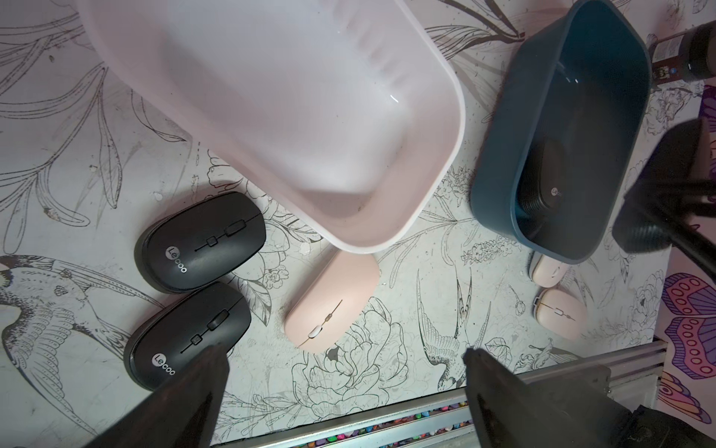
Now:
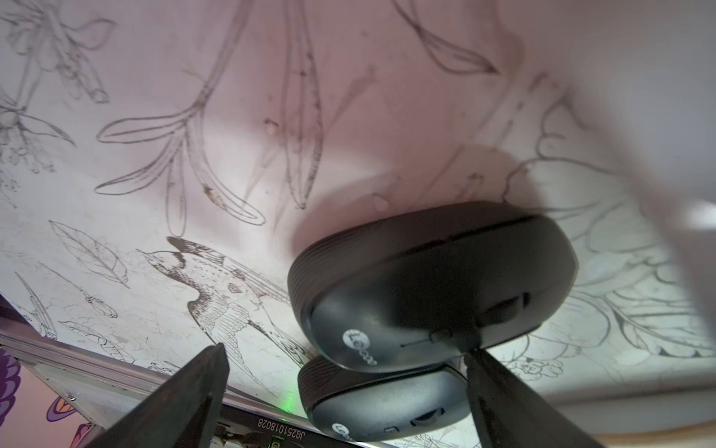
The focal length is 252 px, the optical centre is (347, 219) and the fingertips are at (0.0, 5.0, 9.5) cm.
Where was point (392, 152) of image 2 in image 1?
[156, 172]
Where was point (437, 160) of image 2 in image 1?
[177, 172]
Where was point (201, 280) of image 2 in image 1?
[27, 293]
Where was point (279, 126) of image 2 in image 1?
[97, 167]
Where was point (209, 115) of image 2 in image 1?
[54, 167]
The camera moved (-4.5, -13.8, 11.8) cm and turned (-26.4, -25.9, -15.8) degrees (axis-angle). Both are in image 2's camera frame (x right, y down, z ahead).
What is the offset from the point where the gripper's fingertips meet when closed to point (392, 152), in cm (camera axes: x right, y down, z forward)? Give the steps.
In image 1: (156, 172)
Lens distortion: small
Corrected for the turn = (156, 172) rotated by (26.4, 25.9, 15.8) degrees = (308, 15)
Shift in y = 15 - 152 = -137 px
Pixels from centre = 15 - 219 = -204 px
Depth = (focal length × move down - pixels from centre × move ahead) / shift = (252 × (-13.8) - (-204) × 11.8) / (-137) = (-3477.6 - (-2407.2)) / (-137) = -1070.4 / (-137) = 7.8 cm
Right of the camera = (x - centre x) × depth / focal length = (392 - 347) × 7.8 / 252 = 1.4 cm
Down from the camera = (y - centre y) × depth / focal length = (152 - 219) × 7.8 / 252 = -2.1 cm
Offset = (right, down, depth) - fingertips = (1.4, -2.1, 7.8) - (0.0, 5.0, 9.5) = (1.4, -7.1, -1.7) cm
Would closing now pinch that exact spot? no
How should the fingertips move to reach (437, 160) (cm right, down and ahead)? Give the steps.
In image 1: (177, 172)
Lens distortion: small
Corrected for the turn = (177, 172) rotated by (26.4, 25.9, 15.8) degrees = (326, 16)
Shift in y = 16 - 160 = -144 px
Pixels from centre = 16 - 219 = -203 px
Depth = (focal length × move down - pixels from centre × move ahead) / shift = (252 × (-13.8) - (-203) × 11.8) / (-144) = (-3477.6 - (-2395.4)) / (-144) = -1082.2 / (-144) = 7.5 cm
Right of the camera = (x - centre x) × depth / focal length = (437 - 347) × 7.5 / 252 = 2.7 cm
Down from the camera = (y - centre y) × depth / focal length = (160 - 219) × 7.5 / 252 = -1.8 cm
Offset = (right, down, depth) - fingertips = (2.7, -1.8, 7.5) - (0.0, 5.0, 9.5) = (2.7, -6.8, -2.0) cm
Would closing now pinch that exact spot? no
